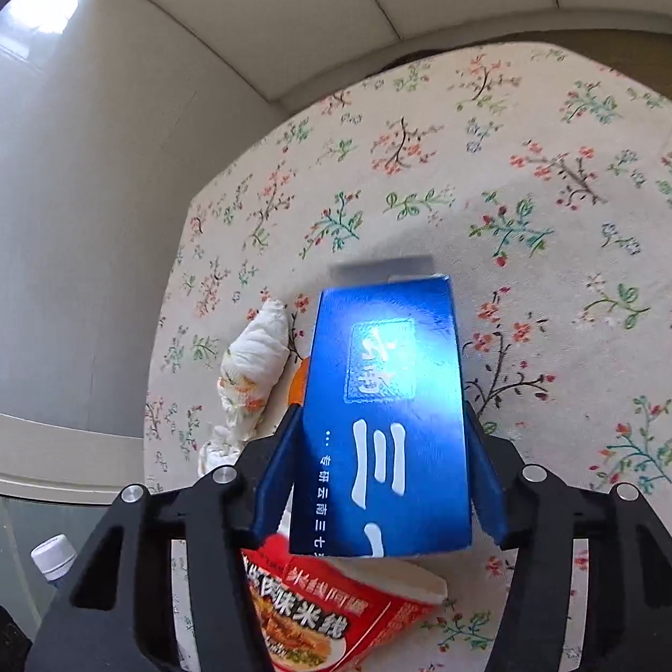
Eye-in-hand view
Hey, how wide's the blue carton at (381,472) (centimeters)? About 5.4 centimeters.
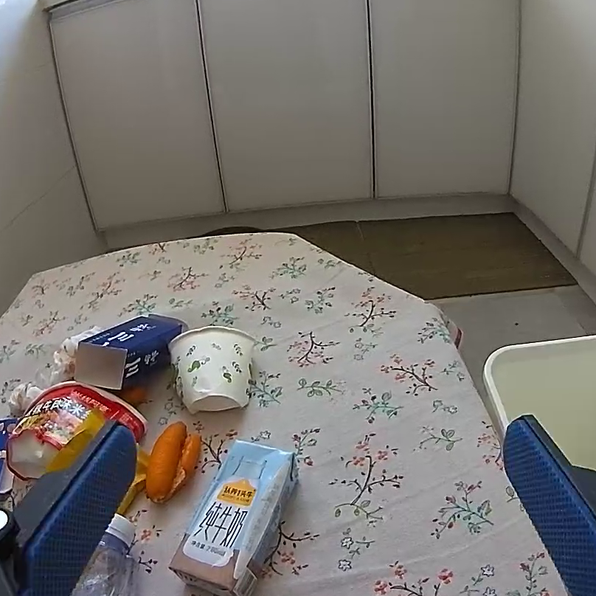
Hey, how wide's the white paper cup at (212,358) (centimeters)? About 7.0 centimeters.
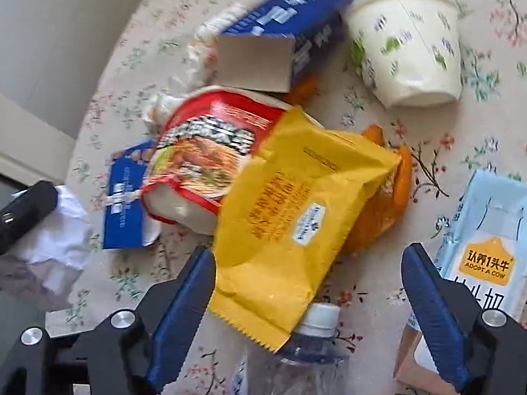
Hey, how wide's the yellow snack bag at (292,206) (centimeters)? About 6.7 centimeters.
